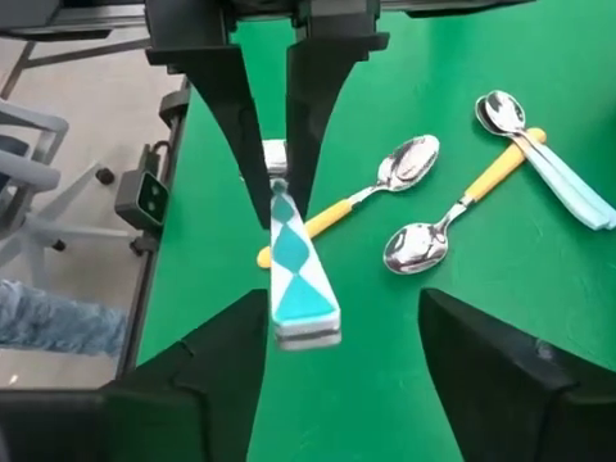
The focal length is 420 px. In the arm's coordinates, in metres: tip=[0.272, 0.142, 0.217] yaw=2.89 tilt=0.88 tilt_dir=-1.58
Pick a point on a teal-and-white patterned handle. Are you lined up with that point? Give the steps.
Teal-and-white patterned handle: pixel (300, 275)
Where the gripper would land if lowered straight down: (344, 305)
Offset right in the picture ≈ -0.009 m
Offset up in the picture ≈ 0.006 m
Picture right, in the arm's axes = (cos(yaw), sin(yaw)) = (cos(2.89), sin(2.89)) = (-0.969, 0.249)
Picture up, in the arm's axes = (-sin(yaw), cos(yaw)) = (-0.249, -0.969)
Move = offset right × picture right + offset up × picture up = -0.009 × (-0.969, 0.249) + 0.006 × (-0.249, -0.969) = (0.007, -0.008) m
New position = tip + move = (0.272, 0.142) + (0.007, -0.008) = (0.279, 0.134) m
Length of the move = √(0.007² + (-0.008)²) = 0.011 m
Lined up (within 0.02 m)? 0.011 < 0.02, so yes
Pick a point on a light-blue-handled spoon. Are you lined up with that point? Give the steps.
Light-blue-handled spoon: pixel (557, 159)
Where the gripper would land if lowered straight down: (344, 305)
Offset right in the picture ≈ 0.145 m
Offset up in the picture ≈ 0.182 m
Picture right, in the arm's axes = (cos(yaw), sin(yaw)) = (cos(2.89), sin(2.89)) = (-0.969, 0.249)
Picture up, in the arm's axes = (-sin(yaw), cos(yaw)) = (-0.249, -0.969)
Move = offset right × picture right + offset up × picture up = 0.145 × (-0.969, 0.249) + 0.182 × (-0.249, -0.969) = (-0.186, -0.140) m
New position = tip + move = (0.272, 0.142) + (-0.186, -0.140) = (0.086, 0.002) m
Length of the move = √((-0.186)² + (-0.140)²) = 0.233 m
Lined up (within 0.02 m)? 0.233 ≥ 0.02, so no
